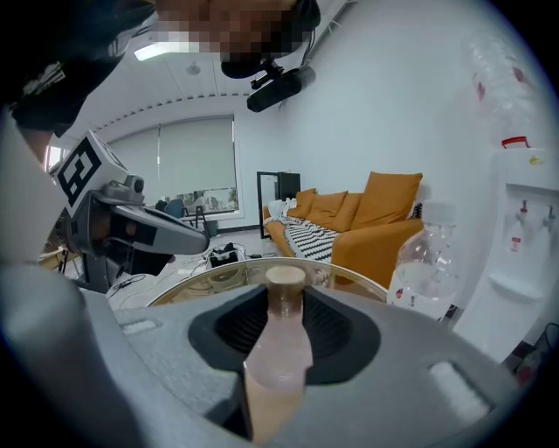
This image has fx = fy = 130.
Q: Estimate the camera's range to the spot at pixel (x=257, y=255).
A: 1.54 m.
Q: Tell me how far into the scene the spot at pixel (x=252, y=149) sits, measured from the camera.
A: Looks like 2.66 m.
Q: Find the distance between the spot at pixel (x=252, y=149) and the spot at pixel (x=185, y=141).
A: ~1.59 m
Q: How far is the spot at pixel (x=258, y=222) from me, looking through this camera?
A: Close to 2.96 m.
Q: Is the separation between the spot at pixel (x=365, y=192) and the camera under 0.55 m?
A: No.
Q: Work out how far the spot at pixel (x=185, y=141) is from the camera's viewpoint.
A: I'd say 2.31 m.
